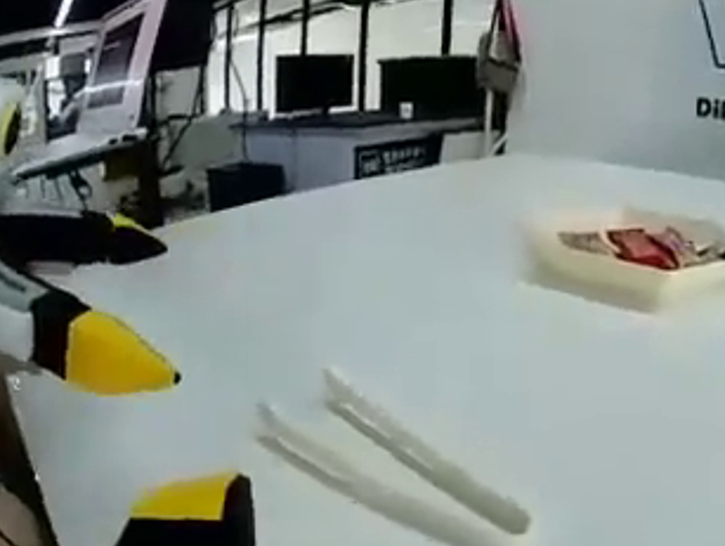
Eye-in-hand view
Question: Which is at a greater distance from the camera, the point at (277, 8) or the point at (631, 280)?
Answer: point at (277, 8)

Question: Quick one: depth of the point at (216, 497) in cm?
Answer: 10.0

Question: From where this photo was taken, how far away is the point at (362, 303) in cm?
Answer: 39.5

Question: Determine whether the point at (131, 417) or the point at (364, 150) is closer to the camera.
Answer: point at (131, 417)

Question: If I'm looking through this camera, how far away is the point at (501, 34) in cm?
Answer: 244.8

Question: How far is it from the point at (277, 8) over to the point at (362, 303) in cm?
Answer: 553.2

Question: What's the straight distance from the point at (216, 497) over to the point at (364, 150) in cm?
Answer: 226.0

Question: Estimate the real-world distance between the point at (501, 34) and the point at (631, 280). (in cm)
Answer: 252.9

